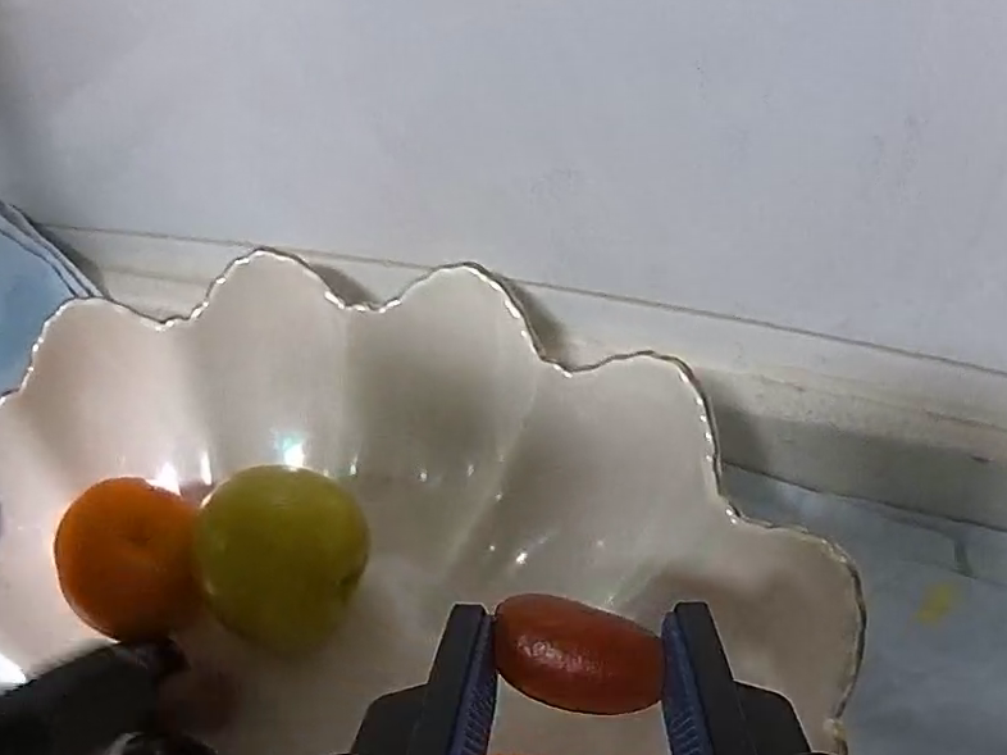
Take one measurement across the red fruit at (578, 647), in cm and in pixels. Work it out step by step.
Physical size ≈ 1.7 cm
Edge pixels: (562, 709), (590, 606)
Apparent size = √((590 − 562)² + (709 − 606)²) = 107 px
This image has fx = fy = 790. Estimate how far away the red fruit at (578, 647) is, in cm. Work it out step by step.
Distance = focal length × physical size / apparent size = 790 × 1.7 / 107 = 12.6 cm
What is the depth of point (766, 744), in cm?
8.7
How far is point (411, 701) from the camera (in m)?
0.096
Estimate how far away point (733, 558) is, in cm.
16.6
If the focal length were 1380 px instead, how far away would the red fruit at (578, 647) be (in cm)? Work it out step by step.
Distance = focal length × physical size / apparent size = 1380 × 1.7 / 107 = 21.9 cm
